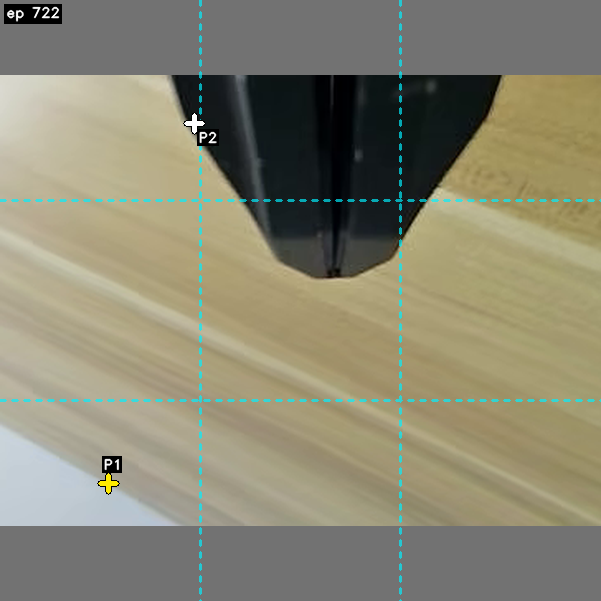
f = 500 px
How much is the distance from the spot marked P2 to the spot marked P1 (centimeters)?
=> about 58.2 cm
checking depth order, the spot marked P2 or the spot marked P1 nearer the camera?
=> the spot marked P2
